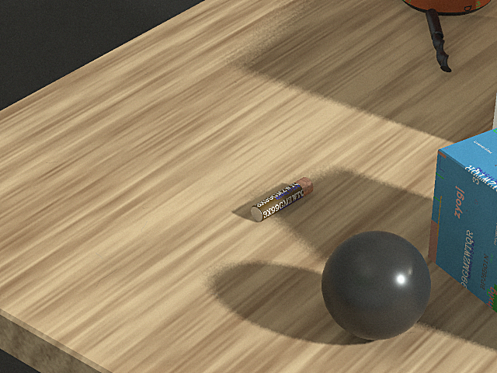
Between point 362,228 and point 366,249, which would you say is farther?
point 362,228

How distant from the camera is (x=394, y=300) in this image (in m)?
0.677

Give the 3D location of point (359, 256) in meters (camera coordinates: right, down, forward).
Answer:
(0.056, 0.035, 0.683)

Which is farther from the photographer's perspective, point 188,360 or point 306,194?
point 306,194

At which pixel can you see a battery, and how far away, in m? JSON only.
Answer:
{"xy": [282, 199], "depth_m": 0.804}

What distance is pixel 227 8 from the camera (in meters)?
1.034

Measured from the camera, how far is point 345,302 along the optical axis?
683 mm

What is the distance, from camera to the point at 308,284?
75.1 centimetres

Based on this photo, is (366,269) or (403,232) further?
(403,232)

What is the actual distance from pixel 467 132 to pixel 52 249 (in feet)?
0.938

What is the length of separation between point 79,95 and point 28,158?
0.272 feet

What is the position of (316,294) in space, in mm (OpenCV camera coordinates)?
(37, 59, 743)

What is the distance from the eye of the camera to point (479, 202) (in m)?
0.712

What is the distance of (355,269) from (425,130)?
0.751 feet

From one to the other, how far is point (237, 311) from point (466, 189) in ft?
0.455

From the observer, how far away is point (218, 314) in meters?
0.729

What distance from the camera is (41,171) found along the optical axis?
845mm

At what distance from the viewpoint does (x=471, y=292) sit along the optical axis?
2.440 feet
